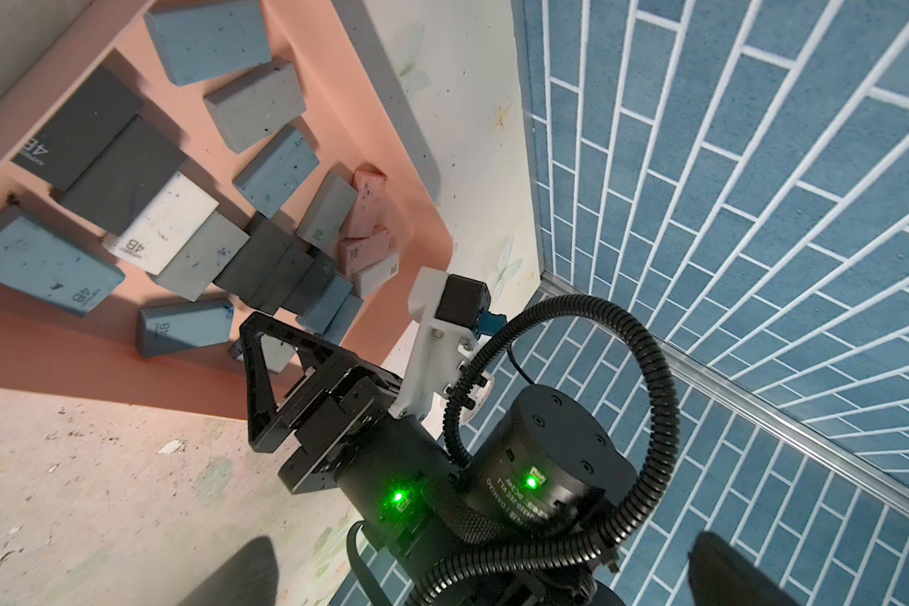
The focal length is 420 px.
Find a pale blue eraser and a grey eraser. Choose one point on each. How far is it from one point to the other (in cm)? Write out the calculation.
Pale blue eraser: at (281, 167), depth ≈ 23.1 cm
Grey eraser: at (252, 104), depth ≈ 20.3 cm
Offset across the image ≈ 2.0 cm
Depth offset = 23.1 - 20.3 = 2.8 cm
Total distance = sqrt(offset across the image^2 + depth offset^2) = sqrt(2.0^2 + 2.8^2) = 3.4 cm
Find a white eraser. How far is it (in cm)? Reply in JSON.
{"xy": [181, 206], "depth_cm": 19.8}
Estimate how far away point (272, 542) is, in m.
0.463
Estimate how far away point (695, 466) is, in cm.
75.9
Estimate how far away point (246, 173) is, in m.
0.222
